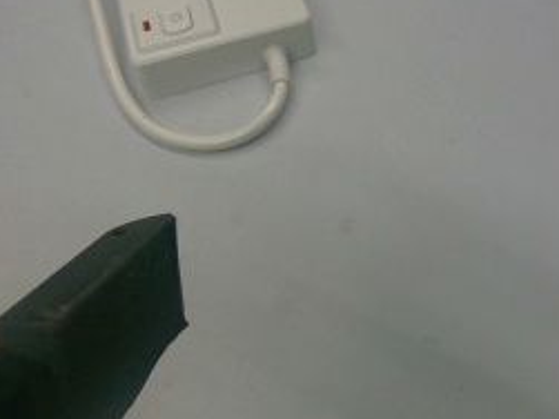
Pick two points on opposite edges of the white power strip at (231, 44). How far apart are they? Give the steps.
True size ≈ 10.6 cm
Edge pixels: (99, 44), (312, 44)
Size in the image = 312 − 99 = 213 px
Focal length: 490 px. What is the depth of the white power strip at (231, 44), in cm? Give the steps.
Distance = focal length × true size / size in the image = 490 × 10.6 / 213 = 24.4 cm
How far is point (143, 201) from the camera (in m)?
0.213
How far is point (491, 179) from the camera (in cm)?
21.7
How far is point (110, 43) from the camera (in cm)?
23.9
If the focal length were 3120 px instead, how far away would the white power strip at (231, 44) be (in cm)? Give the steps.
Distance = focal length × true size / size in the image = 3120 × 10.6 / 213 = 155.3 cm
